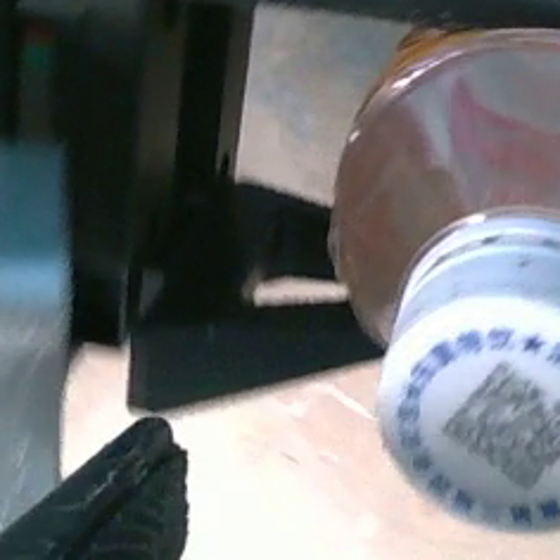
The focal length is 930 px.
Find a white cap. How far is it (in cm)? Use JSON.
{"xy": [518, 383], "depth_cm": 9.6}
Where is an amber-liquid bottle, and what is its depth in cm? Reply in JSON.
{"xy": [549, 224], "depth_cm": 10.9}
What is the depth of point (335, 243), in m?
0.149
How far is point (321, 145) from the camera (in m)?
0.353
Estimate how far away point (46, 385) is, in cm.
9.2
